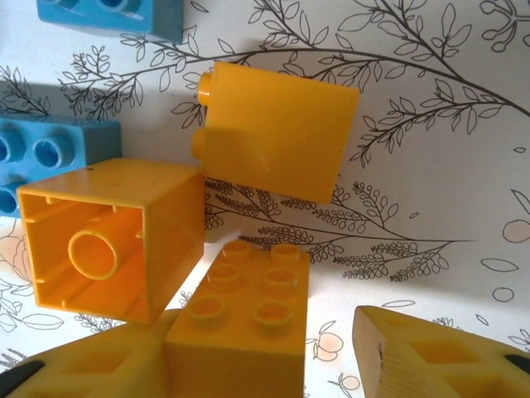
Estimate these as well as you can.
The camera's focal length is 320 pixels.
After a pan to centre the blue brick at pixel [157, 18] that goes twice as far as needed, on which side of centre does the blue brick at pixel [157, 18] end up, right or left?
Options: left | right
right
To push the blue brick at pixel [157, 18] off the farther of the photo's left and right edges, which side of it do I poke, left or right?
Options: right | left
left
